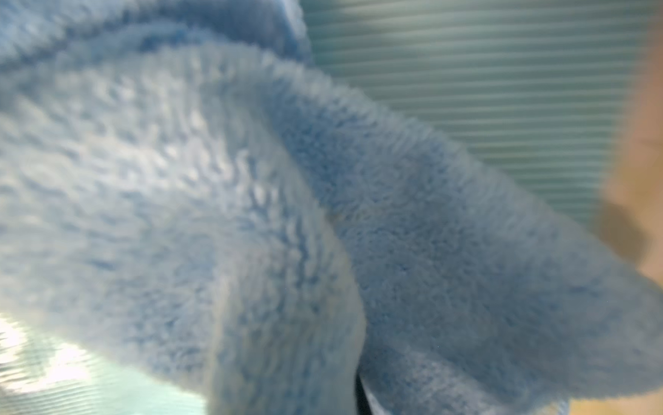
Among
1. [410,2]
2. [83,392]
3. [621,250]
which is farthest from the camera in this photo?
[83,392]

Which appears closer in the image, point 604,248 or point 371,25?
point 371,25

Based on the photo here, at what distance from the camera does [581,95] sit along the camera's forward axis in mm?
69

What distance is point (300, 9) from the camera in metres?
0.07

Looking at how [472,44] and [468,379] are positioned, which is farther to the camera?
[468,379]

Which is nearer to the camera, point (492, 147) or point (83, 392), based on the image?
point (492, 147)

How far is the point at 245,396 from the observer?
7.2cm

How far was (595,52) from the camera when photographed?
0.213ft

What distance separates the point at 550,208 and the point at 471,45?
0.05m

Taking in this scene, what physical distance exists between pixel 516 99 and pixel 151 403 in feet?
0.57

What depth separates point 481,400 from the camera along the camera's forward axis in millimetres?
93

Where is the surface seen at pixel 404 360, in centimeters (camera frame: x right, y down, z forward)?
(2.5, 5.0, 9.2)

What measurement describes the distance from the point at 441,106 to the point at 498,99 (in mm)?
14

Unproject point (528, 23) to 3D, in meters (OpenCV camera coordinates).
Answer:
(0.048, -0.042, 0.064)

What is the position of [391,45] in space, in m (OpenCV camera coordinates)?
(0.015, -0.039, 0.066)

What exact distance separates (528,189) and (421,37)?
2.11 inches

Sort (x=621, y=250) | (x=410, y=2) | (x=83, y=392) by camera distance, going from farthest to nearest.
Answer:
1. (x=83, y=392)
2. (x=621, y=250)
3. (x=410, y=2)

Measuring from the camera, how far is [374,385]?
90 mm

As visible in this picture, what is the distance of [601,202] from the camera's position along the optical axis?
0.261ft

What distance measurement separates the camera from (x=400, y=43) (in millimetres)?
66

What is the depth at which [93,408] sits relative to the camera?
11.3 centimetres
